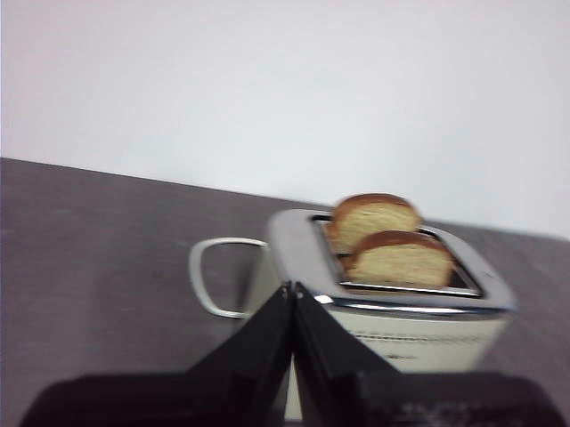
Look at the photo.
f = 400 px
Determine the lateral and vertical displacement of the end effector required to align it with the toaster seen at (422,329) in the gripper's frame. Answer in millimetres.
To line the gripper up with the toaster seen at (422,329) in its own frame, it should move 118 millimetres to the right and 155 millimetres down.
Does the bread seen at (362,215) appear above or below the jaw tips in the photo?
The bread seen at (362,215) appears above the jaw tips in the photo.
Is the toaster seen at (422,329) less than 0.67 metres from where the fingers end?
yes
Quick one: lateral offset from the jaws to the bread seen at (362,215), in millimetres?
For the bread seen at (362,215): 74 millimetres to the right.
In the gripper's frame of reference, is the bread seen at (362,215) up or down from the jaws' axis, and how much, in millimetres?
In the gripper's own frame, the vertical correction needed to align with the bread seen at (362,215) is 77 millimetres down.
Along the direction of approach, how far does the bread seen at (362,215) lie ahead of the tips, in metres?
About 0.278 metres.
